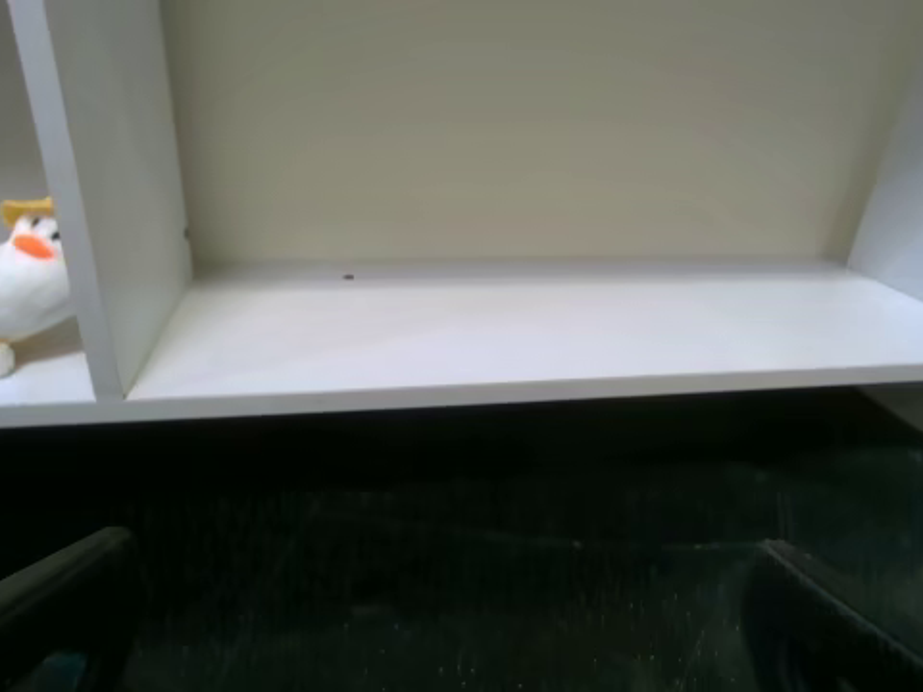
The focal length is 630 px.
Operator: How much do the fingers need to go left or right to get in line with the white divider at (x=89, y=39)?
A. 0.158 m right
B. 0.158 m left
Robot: B. 0.158 m left
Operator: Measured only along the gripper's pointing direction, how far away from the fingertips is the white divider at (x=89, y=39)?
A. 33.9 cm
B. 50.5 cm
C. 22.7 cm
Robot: C. 22.7 cm
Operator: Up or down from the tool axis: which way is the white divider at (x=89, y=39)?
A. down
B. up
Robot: B. up
